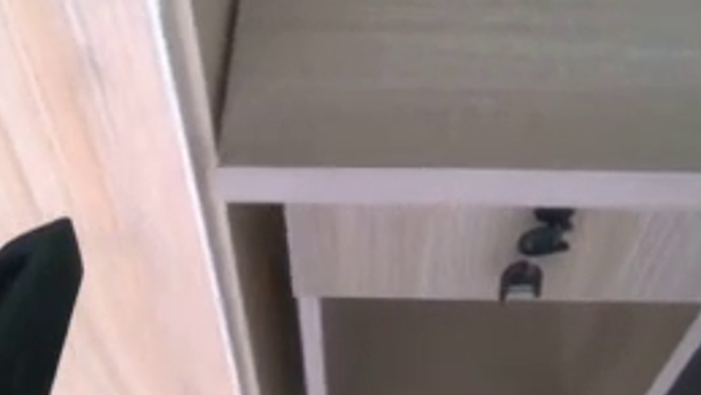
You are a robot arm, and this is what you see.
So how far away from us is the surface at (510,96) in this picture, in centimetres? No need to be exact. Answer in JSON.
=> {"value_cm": 48}
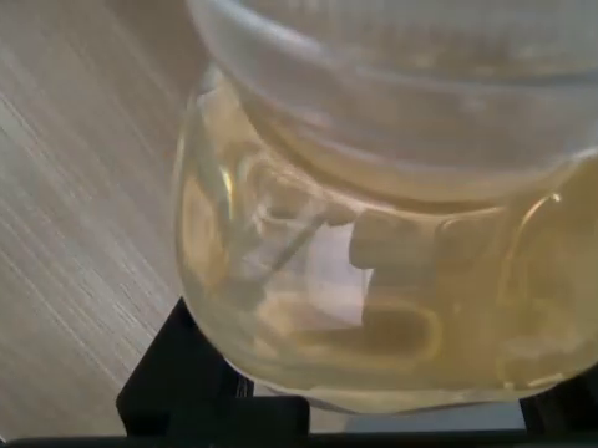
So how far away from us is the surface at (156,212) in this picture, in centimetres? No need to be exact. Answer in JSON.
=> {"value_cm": 38}
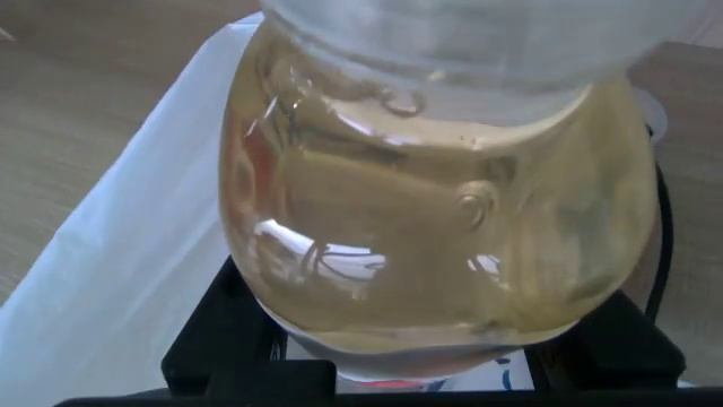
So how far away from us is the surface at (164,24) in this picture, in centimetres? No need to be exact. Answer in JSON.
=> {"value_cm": 43}
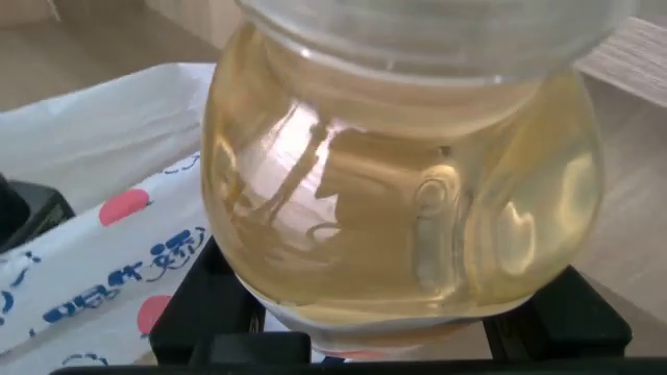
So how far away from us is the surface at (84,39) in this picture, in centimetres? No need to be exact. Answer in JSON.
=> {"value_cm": 55}
